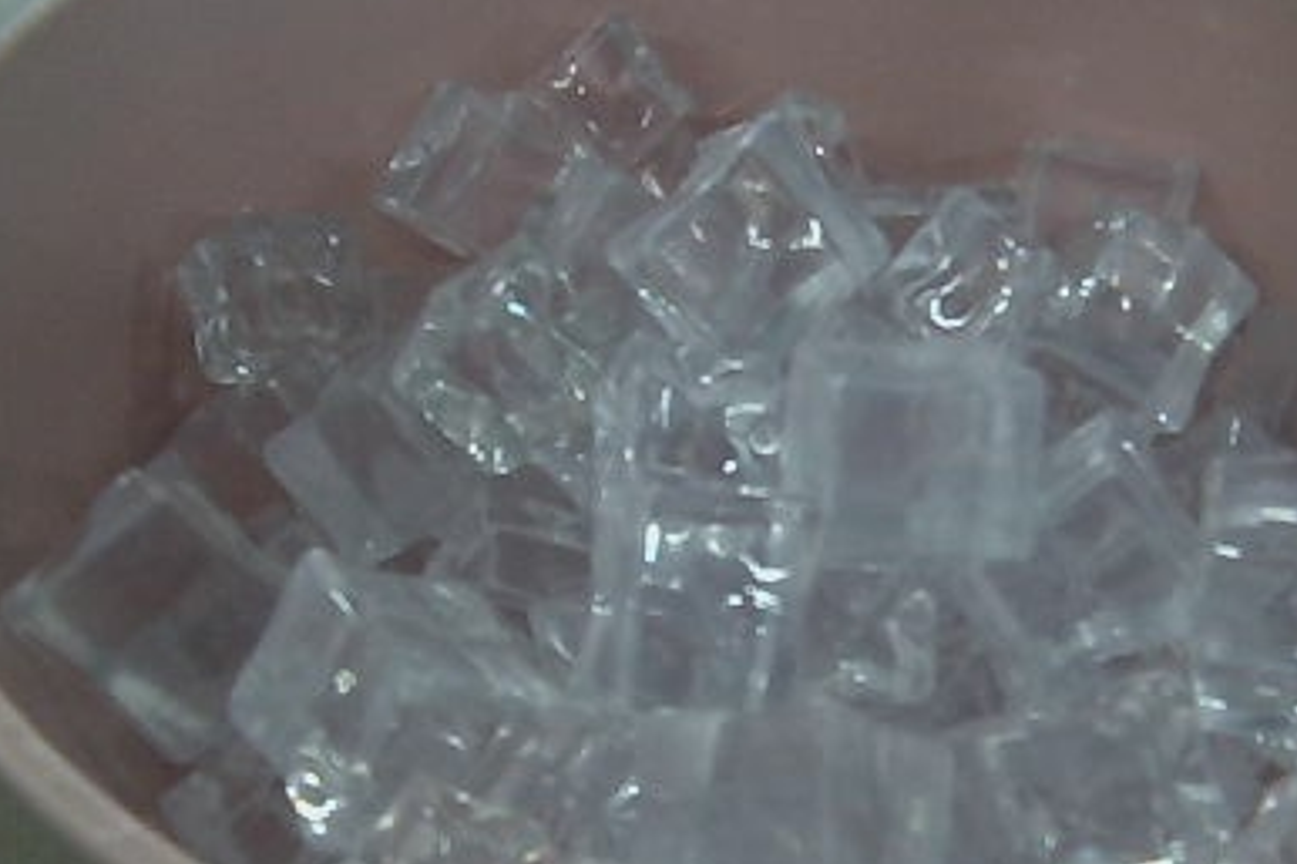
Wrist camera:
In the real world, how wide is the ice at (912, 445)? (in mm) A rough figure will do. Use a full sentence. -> Edge to edge, the ice at (912, 445) spans 28 millimeters.
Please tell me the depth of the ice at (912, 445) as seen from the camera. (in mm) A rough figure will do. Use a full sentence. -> The depth at the ice at (912, 445) is 173 millimeters.
